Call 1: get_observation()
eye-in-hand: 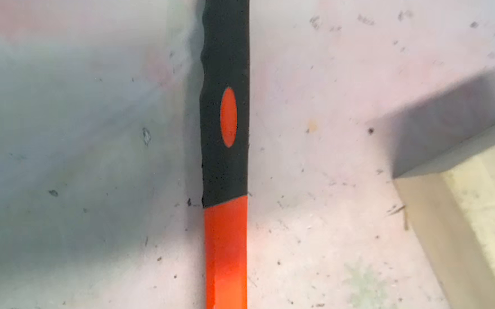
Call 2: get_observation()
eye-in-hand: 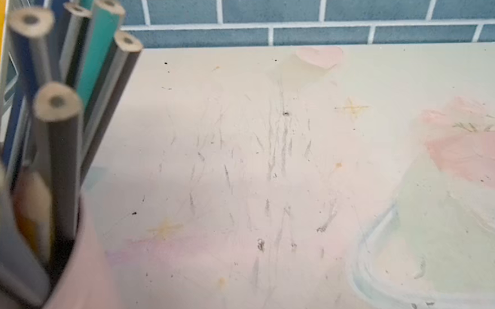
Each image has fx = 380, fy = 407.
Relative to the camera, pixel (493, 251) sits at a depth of 23.7 centimeters.
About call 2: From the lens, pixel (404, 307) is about 21.4 centimeters away.
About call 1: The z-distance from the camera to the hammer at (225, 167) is 17.3 centimeters.
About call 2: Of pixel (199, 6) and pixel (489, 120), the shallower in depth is pixel (489, 120).
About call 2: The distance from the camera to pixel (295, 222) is 25.3 centimeters.
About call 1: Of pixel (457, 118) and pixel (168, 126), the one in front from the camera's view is pixel (168, 126).
